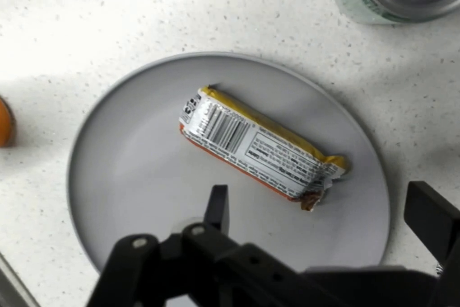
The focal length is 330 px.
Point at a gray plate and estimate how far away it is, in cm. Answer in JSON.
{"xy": [142, 177], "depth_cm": 28.0}
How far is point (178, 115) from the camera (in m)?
0.256
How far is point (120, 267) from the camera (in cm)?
9.5
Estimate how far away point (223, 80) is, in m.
0.240
